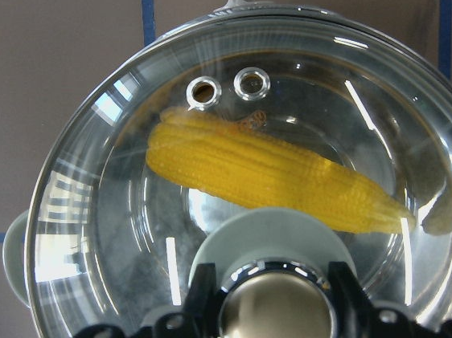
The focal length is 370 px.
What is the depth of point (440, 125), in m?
0.19
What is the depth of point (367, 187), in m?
0.23
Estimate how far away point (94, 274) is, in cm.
22.1
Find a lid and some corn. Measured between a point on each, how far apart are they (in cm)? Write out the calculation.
Lid: pixel (105, 193), depth ≈ 22.5 cm
Corn: pixel (257, 173), depth ≈ 22.5 cm
Difference in the image plane ≈ 9.3 cm
Depth difference = 22.5 − 22.5 = 0.0 cm
Total distance = √(difference in the image plane² + depth difference²) = √(9.3² + 0.0²) = 9.3 cm
